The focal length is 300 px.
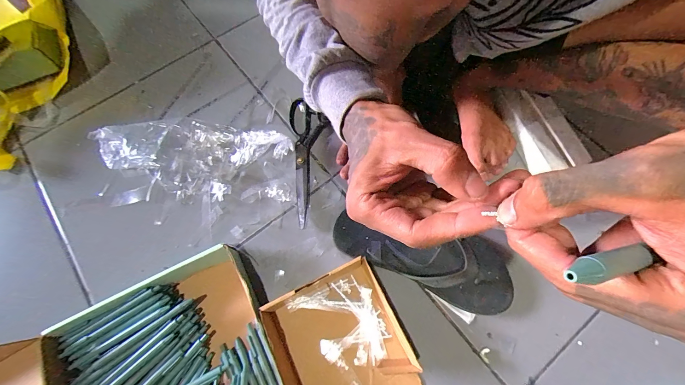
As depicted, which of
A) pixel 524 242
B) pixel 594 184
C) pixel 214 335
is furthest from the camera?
pixel 214 335

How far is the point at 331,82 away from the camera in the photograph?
255 mm

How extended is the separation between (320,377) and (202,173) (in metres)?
0.36

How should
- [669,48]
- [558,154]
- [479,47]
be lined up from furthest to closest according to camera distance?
1. [558,154]
2. [479,47]
3. [669,48]

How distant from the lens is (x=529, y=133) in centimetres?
48.8

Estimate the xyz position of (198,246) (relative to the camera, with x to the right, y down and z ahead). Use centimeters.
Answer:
(-22.7, 8.4, 46.8)

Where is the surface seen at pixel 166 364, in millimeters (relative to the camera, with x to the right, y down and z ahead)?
(-228, 223, 386)

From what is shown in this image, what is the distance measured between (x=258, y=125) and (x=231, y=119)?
0.05m

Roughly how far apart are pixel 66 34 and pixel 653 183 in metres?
0.78

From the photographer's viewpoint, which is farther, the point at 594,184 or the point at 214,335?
the point at 214,335

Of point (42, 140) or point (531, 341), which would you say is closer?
point (531, 341)

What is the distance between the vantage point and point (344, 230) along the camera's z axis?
46.4cm

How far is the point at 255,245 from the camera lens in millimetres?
469

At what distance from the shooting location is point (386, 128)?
7.90 inches

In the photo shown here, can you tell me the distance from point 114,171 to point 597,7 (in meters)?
0.65

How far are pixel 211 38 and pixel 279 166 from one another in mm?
331

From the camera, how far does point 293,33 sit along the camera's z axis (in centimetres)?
29.1

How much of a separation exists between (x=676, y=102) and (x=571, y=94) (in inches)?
4.44

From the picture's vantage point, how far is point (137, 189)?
49.3cm

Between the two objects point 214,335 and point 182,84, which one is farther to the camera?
point 182,84

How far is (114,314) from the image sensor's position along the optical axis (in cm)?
39.1

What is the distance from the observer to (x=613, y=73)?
285 millimetres

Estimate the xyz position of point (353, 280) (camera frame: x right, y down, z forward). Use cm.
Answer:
(1.7, 13.2, 44.5)
